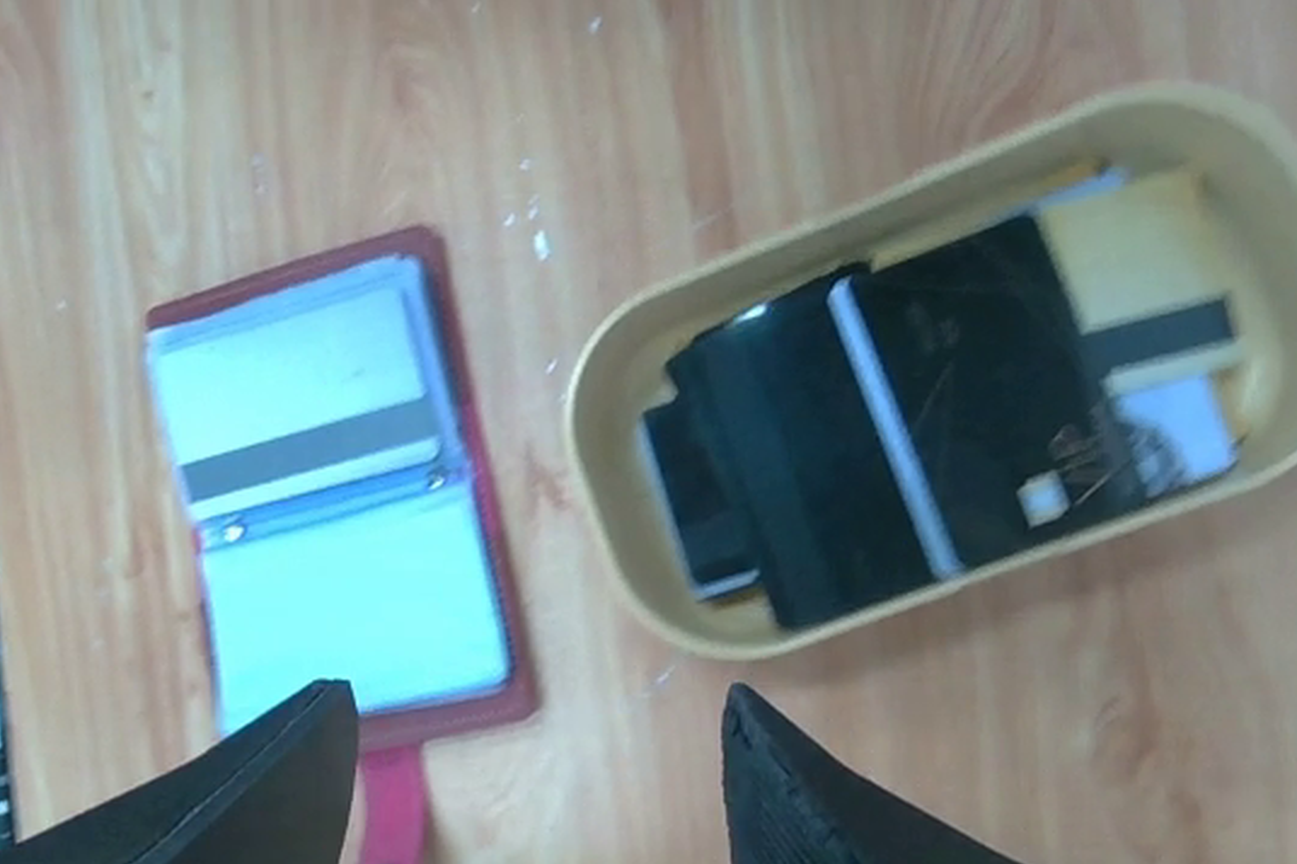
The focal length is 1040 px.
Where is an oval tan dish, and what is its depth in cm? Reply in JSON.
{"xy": [1153, 129], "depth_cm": 26.8}
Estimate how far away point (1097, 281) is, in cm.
27.4
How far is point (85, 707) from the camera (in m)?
0.36
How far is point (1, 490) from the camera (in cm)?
36.7
